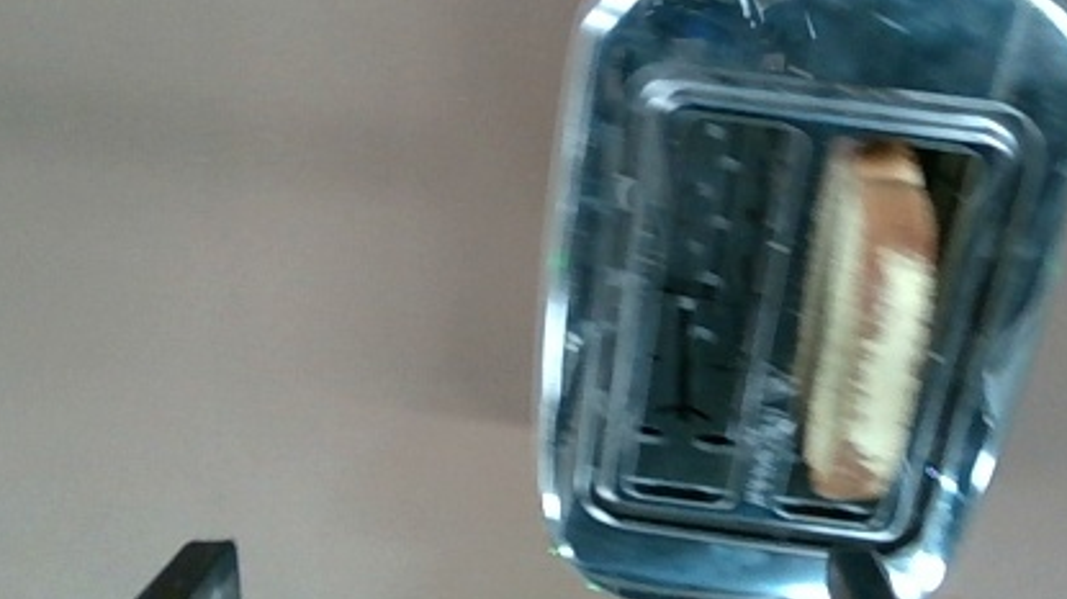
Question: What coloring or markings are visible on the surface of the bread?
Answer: The bread shows irregular brown patches against pale, cream-colored areas.

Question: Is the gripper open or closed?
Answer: The gripper is open, as its two dark tips are far apart.

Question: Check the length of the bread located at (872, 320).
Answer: 0.112 meters

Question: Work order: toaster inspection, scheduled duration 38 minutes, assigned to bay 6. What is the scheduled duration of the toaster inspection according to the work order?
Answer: The scheduled duration is 38 minutes.

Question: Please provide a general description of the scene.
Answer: A shiny metallic toaster with two slots is seen from above on a plain, brownish surface. Bread sits in the right-hand slot, while the left-hand slot has no bread in it. Two dark gripper tips are visible along the bottom edge, and the image is somewhat blurry.

